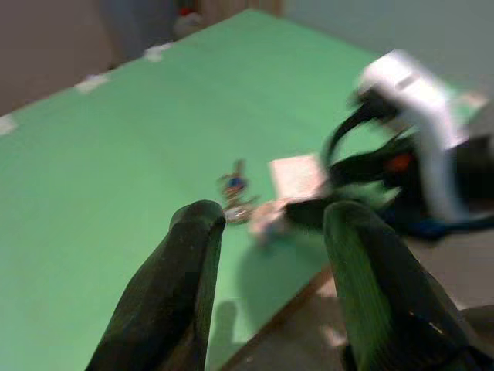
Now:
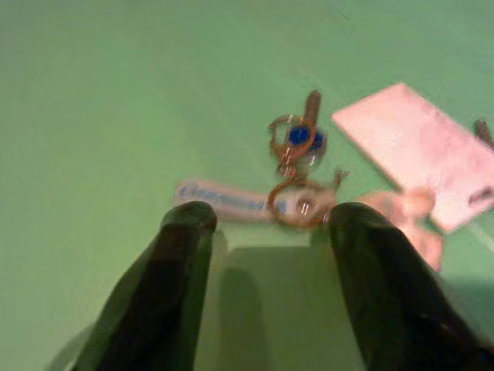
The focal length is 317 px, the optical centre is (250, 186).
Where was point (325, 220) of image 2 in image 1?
[248, 216]
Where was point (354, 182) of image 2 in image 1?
[262, 200]
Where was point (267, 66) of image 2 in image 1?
[215, 148]
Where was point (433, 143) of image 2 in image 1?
[297, 177]
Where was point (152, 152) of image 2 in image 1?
[162, 200]
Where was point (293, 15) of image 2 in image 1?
[227, 116]
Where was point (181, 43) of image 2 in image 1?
[166, 140]
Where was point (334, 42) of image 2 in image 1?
[250, 131]
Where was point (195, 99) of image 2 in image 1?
[180, 170]
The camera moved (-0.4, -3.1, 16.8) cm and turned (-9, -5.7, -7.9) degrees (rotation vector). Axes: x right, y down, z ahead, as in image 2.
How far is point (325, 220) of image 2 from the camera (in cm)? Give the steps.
In image 1: (248, 216)
Lens distortion: small
With the camera's turn undone = (248, 216) rotated by (9, 5.7, 7.9) degrees = (279, 168)
Disparity in y = 168 − 220 = -52 px
Pixels from centre = 168 − 186 = -18 px
Depth = (focal length × move down − pixels from centre × move ahead) / disparity = (317 × (-3.1) − (-18) × 16.8) / (-52) = (-982.7 − (-302.4)) / (-52) = -680.3 / (-52) = 13.1 cm
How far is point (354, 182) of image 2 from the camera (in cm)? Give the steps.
In image 1: (262, 200)
Lens distortion: small
With the camera's turn undone = (262, 200) rotated by (9, 5.7, 7.9) degrees = (295, 154)
Disparity in x = 295 − 354 = -59 px
Pixels from centre = 295 − 250 = 45 px
Depth = (focal length × move right − pixels from centre × move ahead) / disparity = (317 × (-0.4) − 45 × 16.8) / (-59) = (-126.8 − 756) / (-59) = -882.8 / (-59) = 15.0 cm
